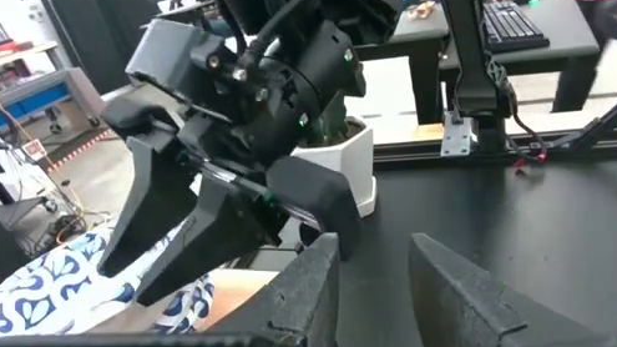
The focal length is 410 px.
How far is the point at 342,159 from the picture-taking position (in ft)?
1.897

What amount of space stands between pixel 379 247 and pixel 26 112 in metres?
4.306

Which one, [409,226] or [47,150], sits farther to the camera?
[47,150]

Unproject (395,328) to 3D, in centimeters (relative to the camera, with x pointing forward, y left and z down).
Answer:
(44.8, -9.9, 17.6)

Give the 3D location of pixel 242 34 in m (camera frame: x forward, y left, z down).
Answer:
(0.251, 0.040, -0.085)

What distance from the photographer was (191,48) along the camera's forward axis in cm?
19.7

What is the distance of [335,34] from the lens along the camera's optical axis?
0.277 m

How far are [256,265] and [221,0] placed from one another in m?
0.429

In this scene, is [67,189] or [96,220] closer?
[96,220]

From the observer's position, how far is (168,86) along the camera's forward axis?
196 millimetres

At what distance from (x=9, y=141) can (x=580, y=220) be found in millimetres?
3354

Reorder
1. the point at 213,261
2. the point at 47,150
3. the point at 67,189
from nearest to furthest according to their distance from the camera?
1. the point at 213,261
2. the point at 67,189
3. the point at 47,150

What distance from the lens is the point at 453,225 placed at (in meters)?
0.571

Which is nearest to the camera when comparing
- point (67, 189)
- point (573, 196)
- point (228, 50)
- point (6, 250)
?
point (228, 50)

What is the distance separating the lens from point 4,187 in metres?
2.913

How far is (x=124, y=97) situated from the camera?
28.2 centimetres

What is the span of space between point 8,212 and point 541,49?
10.488ft

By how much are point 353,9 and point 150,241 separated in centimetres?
20.2

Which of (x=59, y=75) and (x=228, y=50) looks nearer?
(x=228, y=50)

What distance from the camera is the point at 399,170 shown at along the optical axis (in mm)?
737

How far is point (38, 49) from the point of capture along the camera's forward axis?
4456 millimetres

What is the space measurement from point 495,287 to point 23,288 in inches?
14.40

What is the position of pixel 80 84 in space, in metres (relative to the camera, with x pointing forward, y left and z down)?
(4.293, 2.323, -0.909)
